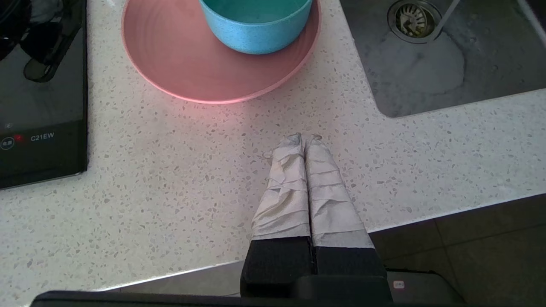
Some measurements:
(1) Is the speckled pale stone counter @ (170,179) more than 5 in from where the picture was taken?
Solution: Yes
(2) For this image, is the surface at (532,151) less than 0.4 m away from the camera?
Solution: Yes
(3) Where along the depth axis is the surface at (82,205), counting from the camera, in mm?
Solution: About 258 mm
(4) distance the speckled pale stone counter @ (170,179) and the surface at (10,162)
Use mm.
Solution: About 153 mm
